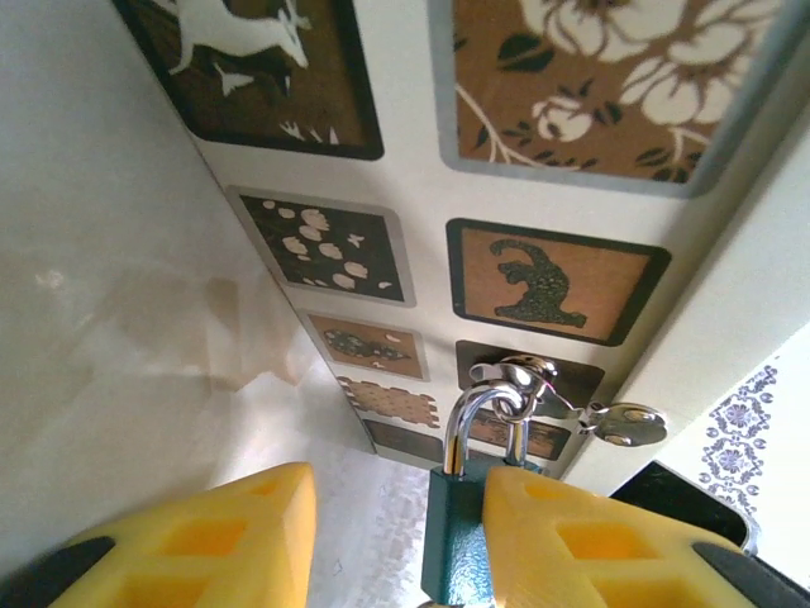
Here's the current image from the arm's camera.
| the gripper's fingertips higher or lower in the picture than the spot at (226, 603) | higher |
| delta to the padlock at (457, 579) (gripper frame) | right by 1.1 cm / down by 1.9 cm / back by 0.5 cm |
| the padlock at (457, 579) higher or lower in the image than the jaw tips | lower |
